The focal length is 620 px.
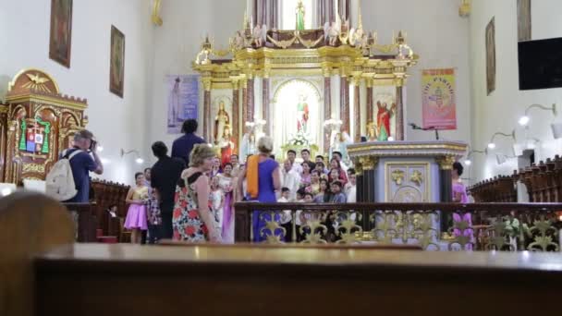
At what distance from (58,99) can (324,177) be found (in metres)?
6.73

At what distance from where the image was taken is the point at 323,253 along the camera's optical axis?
4.61ft

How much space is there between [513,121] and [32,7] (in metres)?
10.6

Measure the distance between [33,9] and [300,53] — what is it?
7.42 meters

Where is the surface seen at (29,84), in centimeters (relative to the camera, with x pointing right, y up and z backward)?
(-486, 142, -1202)

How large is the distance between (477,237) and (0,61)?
8.99 meters

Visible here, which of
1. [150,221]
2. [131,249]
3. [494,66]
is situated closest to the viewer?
[131,249]

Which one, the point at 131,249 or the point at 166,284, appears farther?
the point at 131,249

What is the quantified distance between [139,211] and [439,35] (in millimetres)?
12831

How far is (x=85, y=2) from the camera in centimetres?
1509

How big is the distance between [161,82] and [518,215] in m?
15.2

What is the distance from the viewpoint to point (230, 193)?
26.4 ft

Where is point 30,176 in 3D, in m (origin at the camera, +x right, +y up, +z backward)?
(-4.62, -0.33, -11.48)

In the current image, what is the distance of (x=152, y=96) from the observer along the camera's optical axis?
19531 mm

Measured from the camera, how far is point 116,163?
16547 mm

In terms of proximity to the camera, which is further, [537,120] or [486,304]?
[537,120]

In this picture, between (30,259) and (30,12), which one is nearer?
(30,259)

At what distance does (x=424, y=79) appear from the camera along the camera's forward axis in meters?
18.6

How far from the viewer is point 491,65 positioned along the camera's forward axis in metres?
16.0

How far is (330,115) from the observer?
56.9 ft

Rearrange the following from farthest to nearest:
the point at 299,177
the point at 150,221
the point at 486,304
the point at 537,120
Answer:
the point at 537,120
the point at 299,177
the point at 150,221
the point at 486,304

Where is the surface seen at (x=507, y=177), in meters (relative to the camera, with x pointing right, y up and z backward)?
(4.85, -0.43, -13.34)

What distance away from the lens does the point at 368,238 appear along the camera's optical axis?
6500 mm
